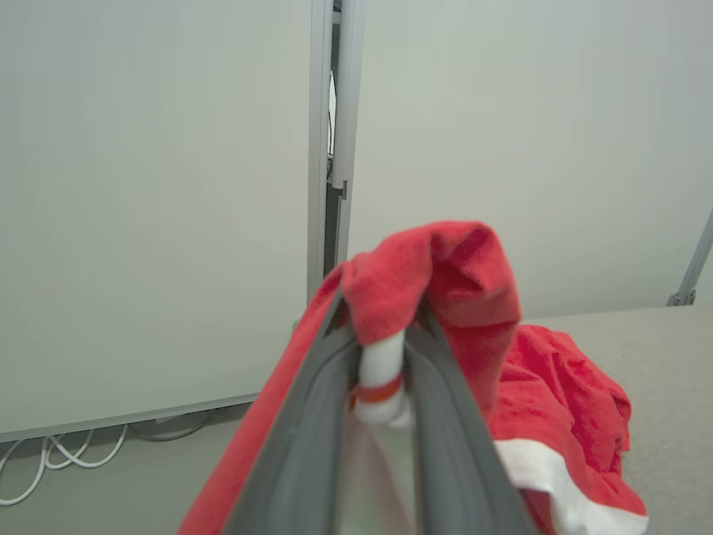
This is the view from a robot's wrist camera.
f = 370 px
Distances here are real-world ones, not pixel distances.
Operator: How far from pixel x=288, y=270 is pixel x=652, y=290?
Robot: Approximately 1093 mm.
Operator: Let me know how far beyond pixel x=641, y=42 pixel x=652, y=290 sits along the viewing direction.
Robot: 352 mm behind.
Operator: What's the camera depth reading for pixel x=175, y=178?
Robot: The camera is 554 mm from pixel x=175, y=178.
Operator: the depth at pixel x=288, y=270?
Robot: Approximately 667 mm.
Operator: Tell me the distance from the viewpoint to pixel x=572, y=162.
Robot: Somewhere near 751 mm.
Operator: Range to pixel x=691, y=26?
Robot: About 693 mm.
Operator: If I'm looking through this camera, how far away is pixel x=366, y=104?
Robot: I'd say 591 mm.
